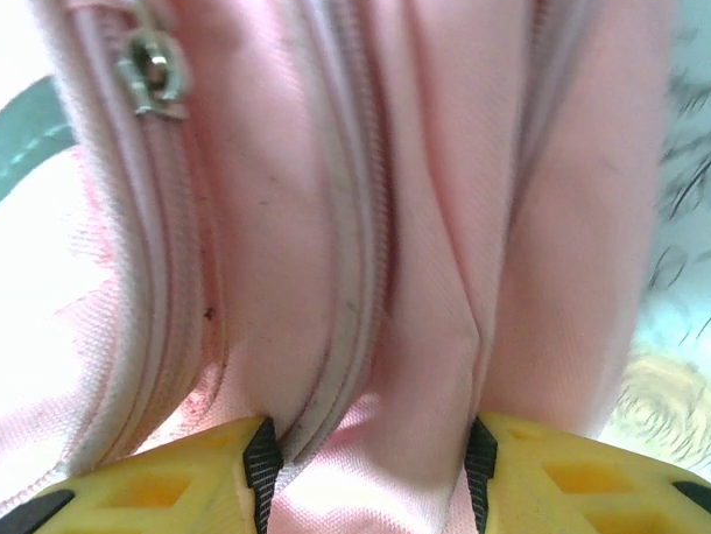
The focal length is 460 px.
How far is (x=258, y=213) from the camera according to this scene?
95 millimetres

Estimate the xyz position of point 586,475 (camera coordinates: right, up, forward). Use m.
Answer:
(0.036, -0.033, 0.070)

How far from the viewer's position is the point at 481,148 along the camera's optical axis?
0.303 feet

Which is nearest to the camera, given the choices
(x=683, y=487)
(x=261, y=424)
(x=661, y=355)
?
(x=683, y=487)

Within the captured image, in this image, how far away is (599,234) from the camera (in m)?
0.106

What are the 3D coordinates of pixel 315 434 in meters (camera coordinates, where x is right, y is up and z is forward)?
(-0.009, -0.037, 0.101)

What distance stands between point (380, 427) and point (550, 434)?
0.042 metres

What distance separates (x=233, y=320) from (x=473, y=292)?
2.07 inches

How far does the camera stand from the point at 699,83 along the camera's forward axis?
0.341ft

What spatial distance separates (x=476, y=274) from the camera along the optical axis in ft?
0.320

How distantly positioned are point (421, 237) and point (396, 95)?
0.096 feet

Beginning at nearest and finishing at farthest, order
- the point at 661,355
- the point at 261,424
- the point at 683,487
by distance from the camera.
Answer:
the point at 683,487 → the point at 261,424 → the point at 661,355

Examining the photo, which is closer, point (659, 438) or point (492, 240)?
point (492, 240)

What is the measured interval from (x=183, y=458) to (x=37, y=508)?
19 mm

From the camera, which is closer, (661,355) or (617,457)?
(617,457)

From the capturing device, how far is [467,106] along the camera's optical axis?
91 mm

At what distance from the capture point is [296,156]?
9.2 cm

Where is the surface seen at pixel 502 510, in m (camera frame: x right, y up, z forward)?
(0.023, -0.038, 0.070)

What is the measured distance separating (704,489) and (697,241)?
7.1 centimetres

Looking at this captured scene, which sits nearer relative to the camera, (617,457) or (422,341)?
(617,457)

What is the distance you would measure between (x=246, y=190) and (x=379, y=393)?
0.055 m

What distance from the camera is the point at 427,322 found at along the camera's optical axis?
100 millimetres

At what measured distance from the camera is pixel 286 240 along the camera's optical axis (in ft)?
0.314
